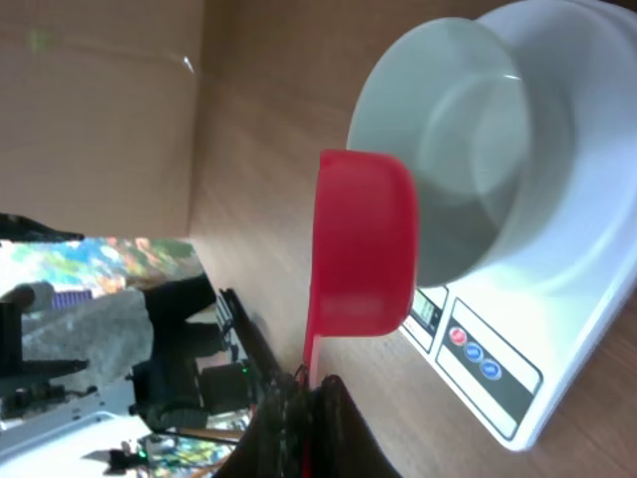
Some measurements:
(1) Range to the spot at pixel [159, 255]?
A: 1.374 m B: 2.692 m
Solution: B
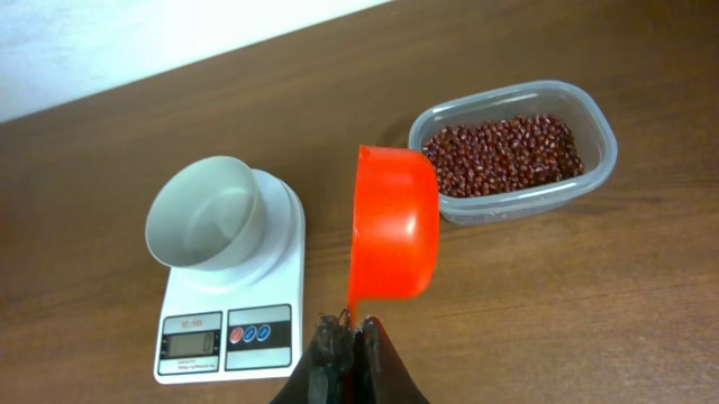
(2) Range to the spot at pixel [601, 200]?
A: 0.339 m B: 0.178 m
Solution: A
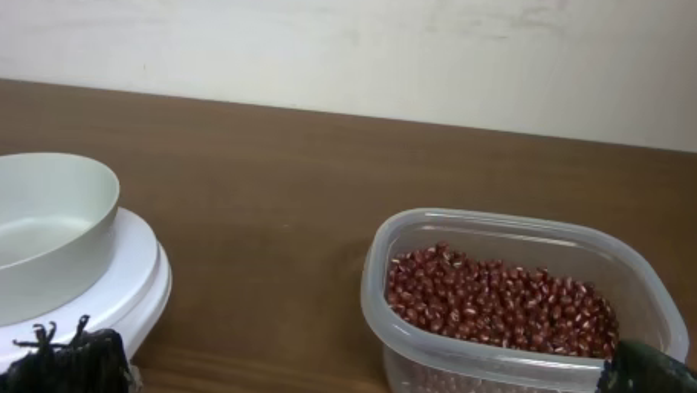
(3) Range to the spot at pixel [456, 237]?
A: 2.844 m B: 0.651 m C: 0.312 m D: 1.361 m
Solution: C
